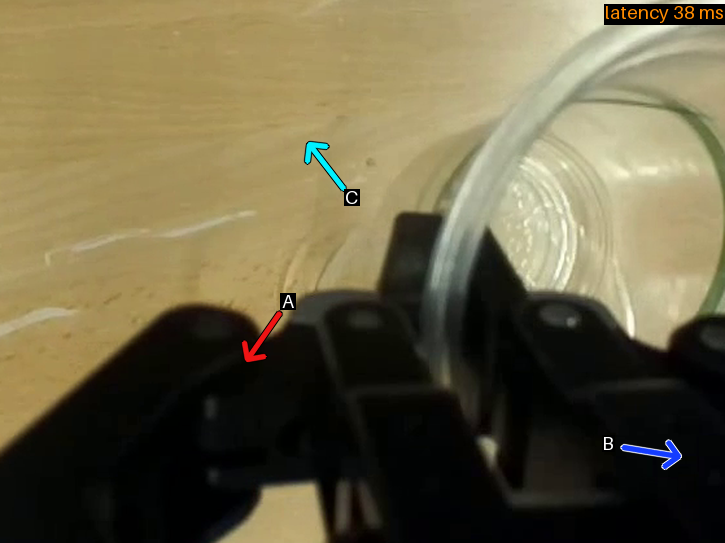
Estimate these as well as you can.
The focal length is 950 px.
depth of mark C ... 34.1 cm
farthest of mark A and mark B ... mark A
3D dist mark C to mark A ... 23.0 cm
